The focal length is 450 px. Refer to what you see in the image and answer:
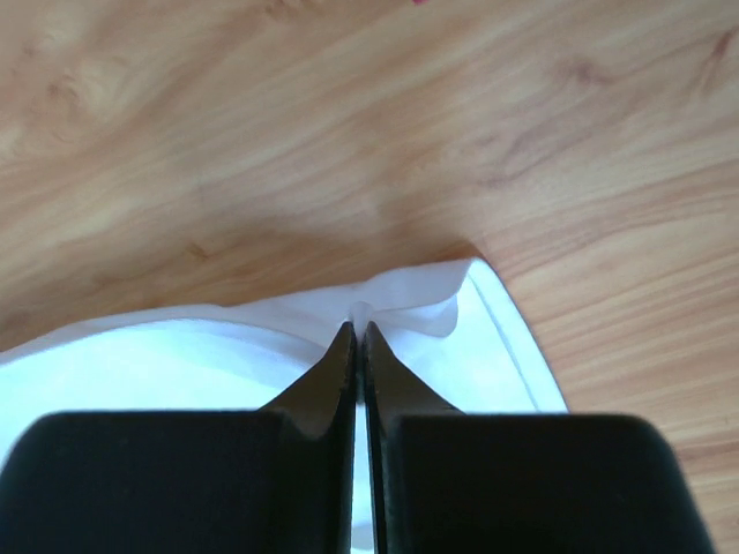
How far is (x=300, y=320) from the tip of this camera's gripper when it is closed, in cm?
5.5

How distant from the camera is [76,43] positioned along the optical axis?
16.1 cm

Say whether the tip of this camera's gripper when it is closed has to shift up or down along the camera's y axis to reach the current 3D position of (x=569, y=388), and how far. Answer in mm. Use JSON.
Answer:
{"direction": "down", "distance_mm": 31}

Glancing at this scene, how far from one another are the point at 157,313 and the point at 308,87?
0.12m

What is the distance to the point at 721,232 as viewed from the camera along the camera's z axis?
0.16 m

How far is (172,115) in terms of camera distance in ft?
0.55

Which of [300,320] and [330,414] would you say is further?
[300,320]

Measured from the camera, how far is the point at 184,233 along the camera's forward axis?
0.19 metres

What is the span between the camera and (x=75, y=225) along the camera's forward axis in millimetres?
194

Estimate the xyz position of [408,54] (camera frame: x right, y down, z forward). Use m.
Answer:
(0.015, -0.074, 0.150)

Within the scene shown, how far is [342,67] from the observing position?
154 mm

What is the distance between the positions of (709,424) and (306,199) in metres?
0.20

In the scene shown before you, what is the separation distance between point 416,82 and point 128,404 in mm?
208

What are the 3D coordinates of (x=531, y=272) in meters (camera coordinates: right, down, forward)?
(0.067, -0.001, 0.179)

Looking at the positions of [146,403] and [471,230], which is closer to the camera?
[471,230]

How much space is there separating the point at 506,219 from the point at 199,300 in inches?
5.41

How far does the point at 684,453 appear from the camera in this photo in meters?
0.21

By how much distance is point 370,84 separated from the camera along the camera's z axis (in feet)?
0.51

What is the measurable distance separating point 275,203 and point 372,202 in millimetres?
39

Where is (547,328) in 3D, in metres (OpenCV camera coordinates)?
(0.078, 0.023, 0.189)

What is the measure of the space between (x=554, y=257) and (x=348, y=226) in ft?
0.27

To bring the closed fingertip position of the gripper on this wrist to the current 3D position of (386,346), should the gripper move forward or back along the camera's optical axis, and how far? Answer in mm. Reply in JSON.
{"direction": "back", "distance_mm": 29}

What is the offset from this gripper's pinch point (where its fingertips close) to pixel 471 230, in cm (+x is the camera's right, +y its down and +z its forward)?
(4.3, -3.8, 2.5)

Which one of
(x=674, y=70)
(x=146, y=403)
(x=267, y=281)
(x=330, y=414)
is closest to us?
(x=330, y=414)

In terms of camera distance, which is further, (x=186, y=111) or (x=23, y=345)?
(x=23, y=345)

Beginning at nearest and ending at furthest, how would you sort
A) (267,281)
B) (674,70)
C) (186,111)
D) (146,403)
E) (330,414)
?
(330,414), (674,70), (186,111), (267,281), (146,403)

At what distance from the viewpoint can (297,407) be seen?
80mm
